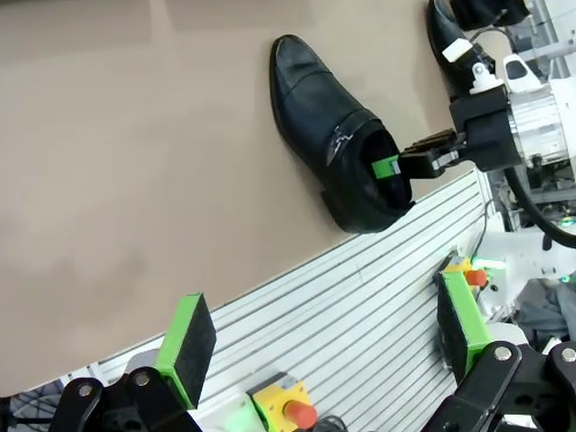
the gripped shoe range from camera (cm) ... 48.8
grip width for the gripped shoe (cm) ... 10.3
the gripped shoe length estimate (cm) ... 26.8
